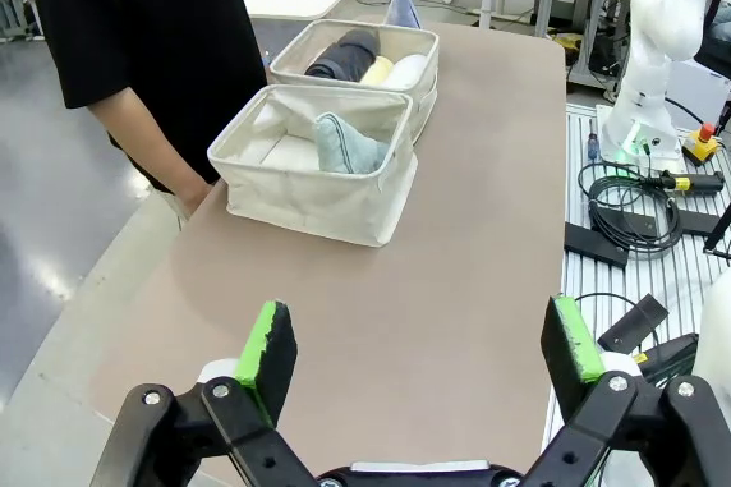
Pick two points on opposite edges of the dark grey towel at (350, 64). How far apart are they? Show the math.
Physical size ≈ 8.3 cm
Opposite edges: (331, 45), (362, 76)
Size in the image = sqrt((362 - 331)^2 + (76 - 45)^2) = 44 px
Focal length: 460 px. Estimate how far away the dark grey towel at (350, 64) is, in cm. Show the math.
Depth = focal length * physical size / size in the image = 460 * 8.3 / 44 = 86.8 cm
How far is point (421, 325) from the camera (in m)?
0.59
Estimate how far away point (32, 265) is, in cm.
165.0
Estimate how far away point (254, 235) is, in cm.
69.3
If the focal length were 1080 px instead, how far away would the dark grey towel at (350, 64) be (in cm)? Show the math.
Depth = focal length * physical size / size in the image = 1080 * 8.3 / 44 = 203.7 cm
